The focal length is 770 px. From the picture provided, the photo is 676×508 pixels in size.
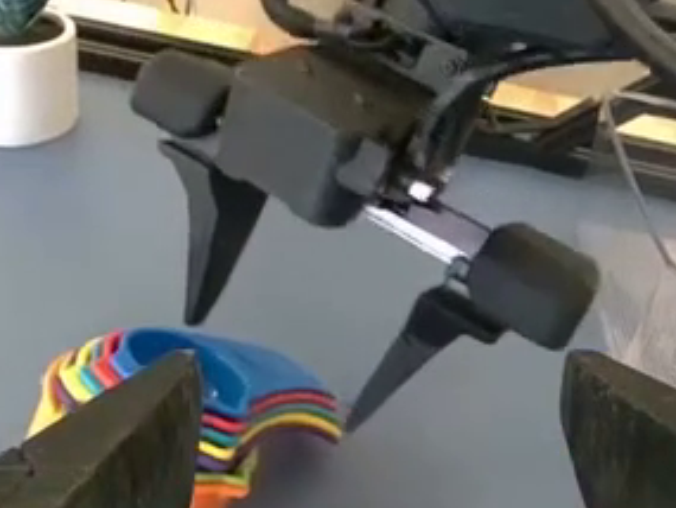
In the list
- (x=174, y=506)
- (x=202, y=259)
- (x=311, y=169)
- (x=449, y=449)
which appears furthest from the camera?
(x=449, y=449)

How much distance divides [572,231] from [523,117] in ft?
0.481

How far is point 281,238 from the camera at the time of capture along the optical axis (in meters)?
0.494

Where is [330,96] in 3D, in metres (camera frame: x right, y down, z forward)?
(-0.002, -0.044, 0.214)

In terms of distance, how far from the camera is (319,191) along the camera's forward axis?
0.210m

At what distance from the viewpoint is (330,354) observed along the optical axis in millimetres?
415

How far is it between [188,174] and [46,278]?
182mm

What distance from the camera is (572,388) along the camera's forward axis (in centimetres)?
10.5

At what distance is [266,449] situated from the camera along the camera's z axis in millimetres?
356

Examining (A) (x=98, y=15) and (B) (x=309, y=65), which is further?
(A) (x=98, y=15)

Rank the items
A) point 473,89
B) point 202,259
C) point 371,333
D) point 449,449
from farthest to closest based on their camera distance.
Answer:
1. point 371,333
2. point 449,449
3. point 202,259
4. point 473,89

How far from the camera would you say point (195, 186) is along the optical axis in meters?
0.288

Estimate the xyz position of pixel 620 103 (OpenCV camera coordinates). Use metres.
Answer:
(0.195, -0.105, 0.538)

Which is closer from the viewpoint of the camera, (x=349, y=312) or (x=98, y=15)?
(x=349, y=312)

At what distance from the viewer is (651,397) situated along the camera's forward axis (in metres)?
0.090

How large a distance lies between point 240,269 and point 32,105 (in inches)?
7.82

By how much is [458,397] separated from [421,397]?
0.82 inches

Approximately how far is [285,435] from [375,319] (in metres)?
0.104

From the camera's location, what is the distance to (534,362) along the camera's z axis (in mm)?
438

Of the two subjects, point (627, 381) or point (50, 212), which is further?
point (50, 212)

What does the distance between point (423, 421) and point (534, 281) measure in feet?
0.552

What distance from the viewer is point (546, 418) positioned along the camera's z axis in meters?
0.403

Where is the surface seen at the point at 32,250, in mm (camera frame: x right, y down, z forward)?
(-179, -2, 442)
